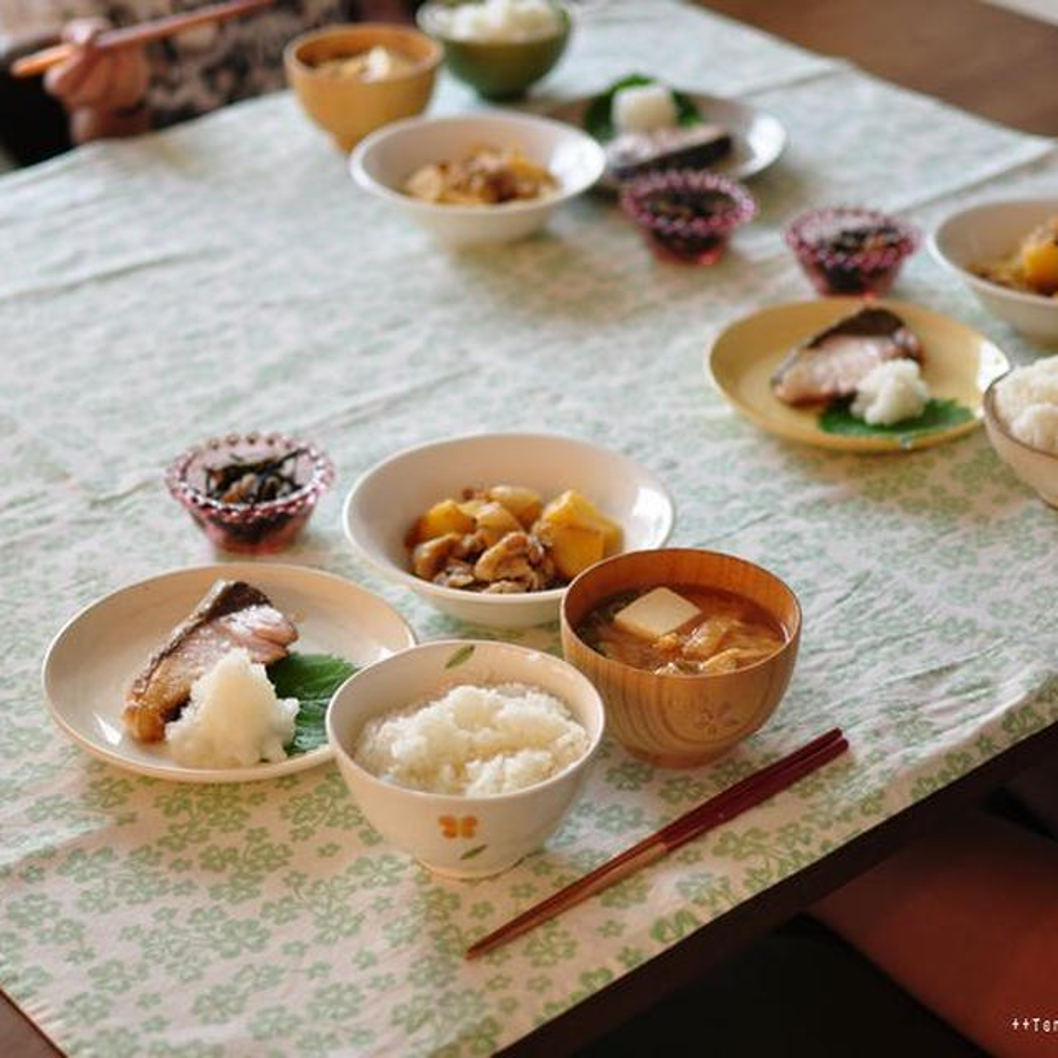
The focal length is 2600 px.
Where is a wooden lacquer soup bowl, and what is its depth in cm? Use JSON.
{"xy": [681, 698], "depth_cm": 113.5}
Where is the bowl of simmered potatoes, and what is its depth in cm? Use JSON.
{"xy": [501, 519], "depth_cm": 129.1}
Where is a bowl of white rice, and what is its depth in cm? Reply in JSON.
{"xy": [467, 749], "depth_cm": 110.7}
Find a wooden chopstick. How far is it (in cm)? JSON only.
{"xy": [673, 834], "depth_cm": 113.4}
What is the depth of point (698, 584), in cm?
122.5
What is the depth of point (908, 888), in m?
1.315
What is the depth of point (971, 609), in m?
1.292
